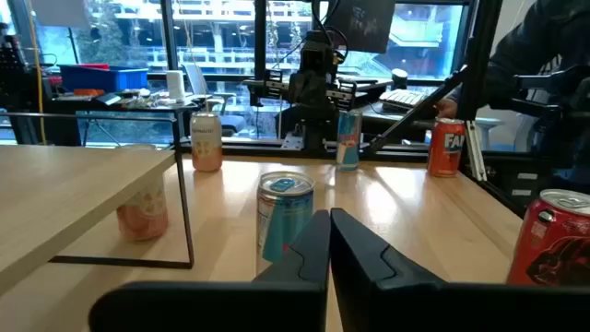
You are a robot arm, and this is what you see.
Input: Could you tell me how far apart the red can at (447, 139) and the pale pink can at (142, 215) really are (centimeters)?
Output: 59.1 cm
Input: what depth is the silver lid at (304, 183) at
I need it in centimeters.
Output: 26.5 cm
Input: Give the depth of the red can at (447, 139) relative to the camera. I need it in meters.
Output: 0.634 m
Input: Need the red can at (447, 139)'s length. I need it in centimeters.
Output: 12.6 cm
